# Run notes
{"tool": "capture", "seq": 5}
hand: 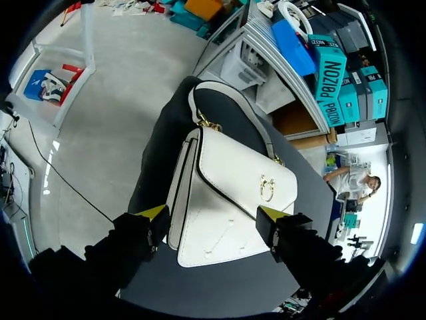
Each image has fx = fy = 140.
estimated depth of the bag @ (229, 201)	13 cm
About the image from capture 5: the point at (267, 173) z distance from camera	17 cm
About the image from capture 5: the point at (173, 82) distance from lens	97 cm
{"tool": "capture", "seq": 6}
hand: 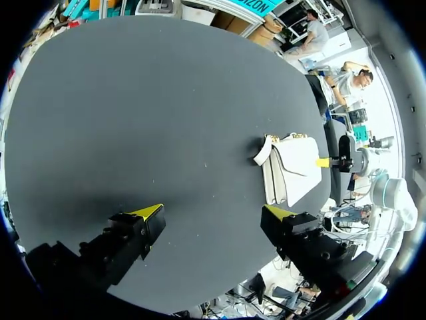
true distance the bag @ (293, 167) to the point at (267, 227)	21 cm
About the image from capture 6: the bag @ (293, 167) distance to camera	27 cm
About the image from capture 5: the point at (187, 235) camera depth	10 cm
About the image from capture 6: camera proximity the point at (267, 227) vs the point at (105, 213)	The point at (267, 227)
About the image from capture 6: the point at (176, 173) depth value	21 cm
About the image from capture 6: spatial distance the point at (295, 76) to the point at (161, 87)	62 cm
